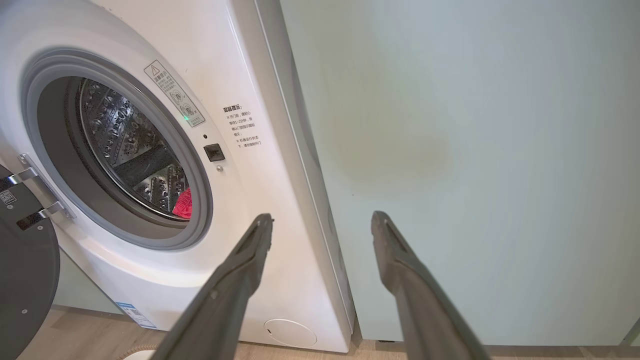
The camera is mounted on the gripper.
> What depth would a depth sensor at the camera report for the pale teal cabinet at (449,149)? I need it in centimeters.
roughly 24.4 centimetres
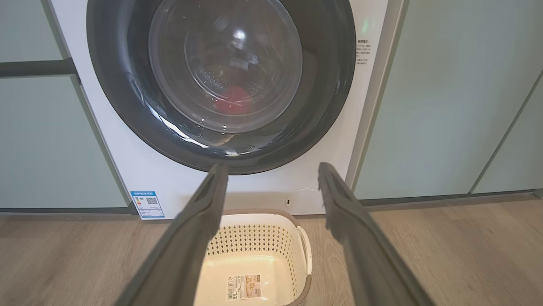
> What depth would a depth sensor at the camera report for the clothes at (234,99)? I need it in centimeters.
roughly 50.8 centimetres
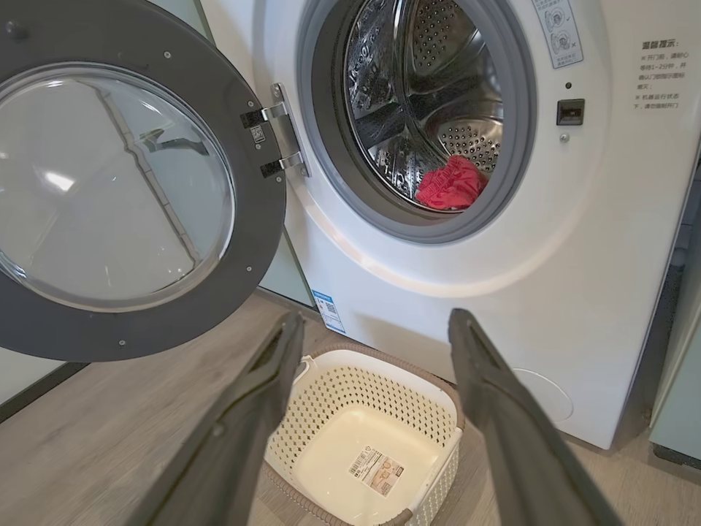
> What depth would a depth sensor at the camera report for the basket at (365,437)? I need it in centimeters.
roughly 60.9 centimetres
